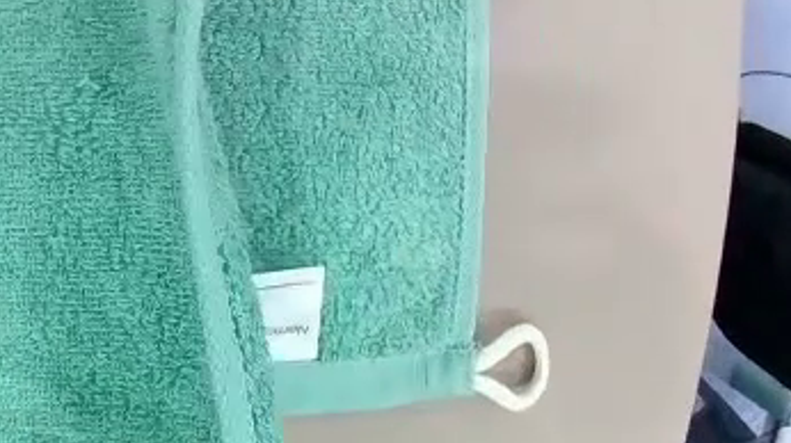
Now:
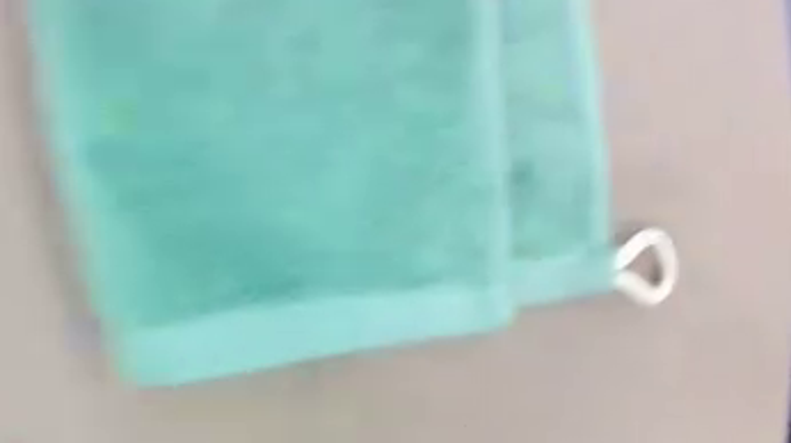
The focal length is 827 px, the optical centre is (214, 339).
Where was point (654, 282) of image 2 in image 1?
[525, 381]
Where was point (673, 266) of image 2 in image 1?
[545, 366]
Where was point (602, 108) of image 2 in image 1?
[486, 178]
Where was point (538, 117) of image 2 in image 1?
[401, 189]
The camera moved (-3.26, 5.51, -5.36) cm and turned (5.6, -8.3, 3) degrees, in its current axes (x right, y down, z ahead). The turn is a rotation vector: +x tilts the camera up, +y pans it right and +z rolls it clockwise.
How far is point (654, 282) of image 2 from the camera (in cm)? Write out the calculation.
Same point in image 1: (525, 381)
Lens distortion: too large to triangulate
Estimated depth ≈ 29.5 cm
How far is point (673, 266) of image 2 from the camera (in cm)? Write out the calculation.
Same point in image 1: (545, 366)
Lens distortion: too large to triangulate
Estimated depth ≈ 29.2 cm
